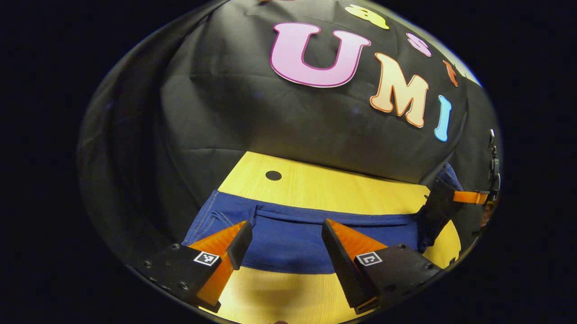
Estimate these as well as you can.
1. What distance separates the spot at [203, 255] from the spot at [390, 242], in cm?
41.1
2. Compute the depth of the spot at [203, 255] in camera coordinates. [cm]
6.1
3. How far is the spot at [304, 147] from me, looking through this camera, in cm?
53.5
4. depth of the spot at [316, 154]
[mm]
543
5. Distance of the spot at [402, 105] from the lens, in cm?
37.1
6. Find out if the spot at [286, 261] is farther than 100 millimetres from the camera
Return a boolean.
True
